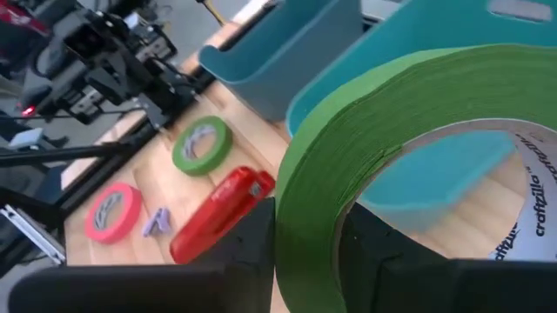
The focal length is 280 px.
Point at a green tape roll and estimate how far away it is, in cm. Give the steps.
Pixel: (441, 87)
Endpoints: (276, 256), (518, 46)
Apparent span = √((518 - 276)² + (256 - 46)²) = 320 px
True span ≈ 8.7 cm
Distance = focal length · true span / apparent span = 280 · 8.7 / 320 = 7.6 cm
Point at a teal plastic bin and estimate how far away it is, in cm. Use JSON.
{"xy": [433, 24], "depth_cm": 36.4}
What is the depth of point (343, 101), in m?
0.082
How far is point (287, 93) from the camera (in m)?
0.444
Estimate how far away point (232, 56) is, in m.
0.540
